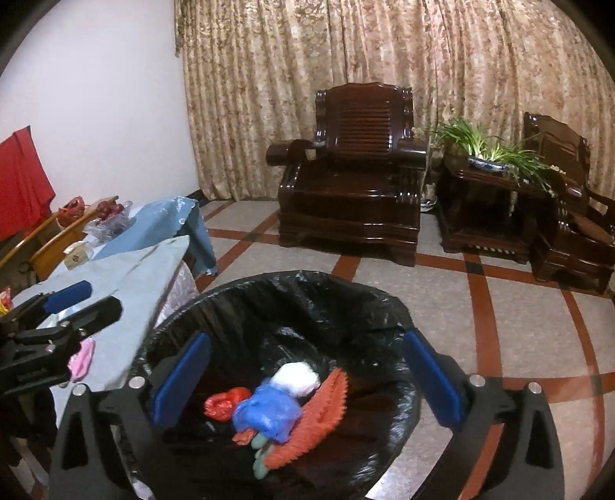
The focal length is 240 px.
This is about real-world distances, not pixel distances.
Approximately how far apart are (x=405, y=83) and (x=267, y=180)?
1.55 m

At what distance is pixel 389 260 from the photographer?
1251mm

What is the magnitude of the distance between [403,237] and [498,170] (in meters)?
0.70

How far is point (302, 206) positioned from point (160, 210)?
739 mm

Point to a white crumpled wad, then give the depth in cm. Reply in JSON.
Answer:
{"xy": [298, 377], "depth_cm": 28.3}

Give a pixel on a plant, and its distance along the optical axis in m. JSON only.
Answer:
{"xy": [494, 153], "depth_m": 0.961}

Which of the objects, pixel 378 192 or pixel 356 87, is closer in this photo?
pixel 378 192

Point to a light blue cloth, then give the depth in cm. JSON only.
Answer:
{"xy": [123, 278], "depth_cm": 46.1}

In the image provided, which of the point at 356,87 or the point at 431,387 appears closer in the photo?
the point at 431,387

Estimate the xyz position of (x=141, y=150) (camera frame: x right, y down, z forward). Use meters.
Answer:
(-1.583, -0.983, 1.745)

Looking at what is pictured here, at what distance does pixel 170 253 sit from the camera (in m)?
0.51

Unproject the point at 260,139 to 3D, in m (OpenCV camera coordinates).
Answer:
(-0.448, -1.058, 2.080)

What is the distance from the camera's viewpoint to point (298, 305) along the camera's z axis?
347mm

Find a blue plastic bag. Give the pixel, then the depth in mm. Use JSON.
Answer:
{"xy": [267, 411], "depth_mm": 239}

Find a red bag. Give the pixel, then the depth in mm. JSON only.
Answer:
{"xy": [224, 402], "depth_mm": 296}

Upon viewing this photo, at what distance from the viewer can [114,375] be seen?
22.4 cm

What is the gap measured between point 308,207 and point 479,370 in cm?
112.8

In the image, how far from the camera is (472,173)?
0.99 meters

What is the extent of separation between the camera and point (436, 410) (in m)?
0.07

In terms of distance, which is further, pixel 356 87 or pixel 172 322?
pixel 356 87

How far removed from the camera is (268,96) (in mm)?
1830

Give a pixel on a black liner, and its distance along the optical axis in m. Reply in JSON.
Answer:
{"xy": [290, 285], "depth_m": 0.346}

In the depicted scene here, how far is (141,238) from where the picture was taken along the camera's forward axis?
0.69 meters
